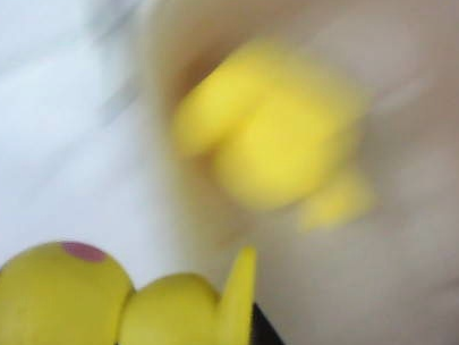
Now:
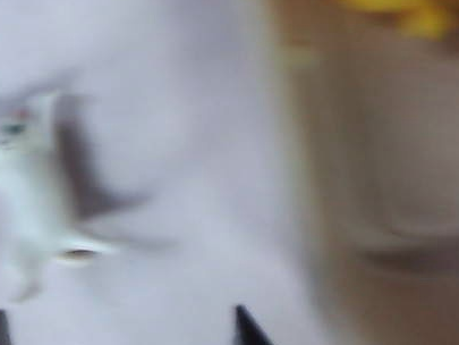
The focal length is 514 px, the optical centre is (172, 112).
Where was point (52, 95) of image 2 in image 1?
hidden
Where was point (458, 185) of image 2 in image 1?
[387, 334]
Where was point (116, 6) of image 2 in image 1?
[65, 226]
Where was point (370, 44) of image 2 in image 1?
[280, 220]
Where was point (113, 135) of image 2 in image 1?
hidden
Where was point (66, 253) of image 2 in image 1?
out of view
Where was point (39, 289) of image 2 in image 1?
out of view
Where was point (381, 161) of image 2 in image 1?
[315, 324]
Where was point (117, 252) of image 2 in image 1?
out of view
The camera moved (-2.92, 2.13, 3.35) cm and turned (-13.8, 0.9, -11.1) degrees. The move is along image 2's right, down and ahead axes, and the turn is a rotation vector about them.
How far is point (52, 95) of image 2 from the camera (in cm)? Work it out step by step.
Same point in image 1: hidden, so can't triangulate
Depth ≈ 17.0 cm
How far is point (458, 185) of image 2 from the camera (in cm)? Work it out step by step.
Same point in image 1: (387, 334)
Lens distortion: small
With the camera's turn undone = (387, 334) rotated by (13.8, -0.9, 11.1) degrees = (330, 231)
Parallax in x = 330 − 458 = -128 px
Pixels from centre = 330 − 172 = 158 px
Depth = (focal length × move right − pixels from centre × move ahead) / parallax = (514 × (-2.92) − 158 × 3.35) / (-128) = (-1500.88 − 529.3) / (-128) = -2030.18 / (-128) = 15.9 cm
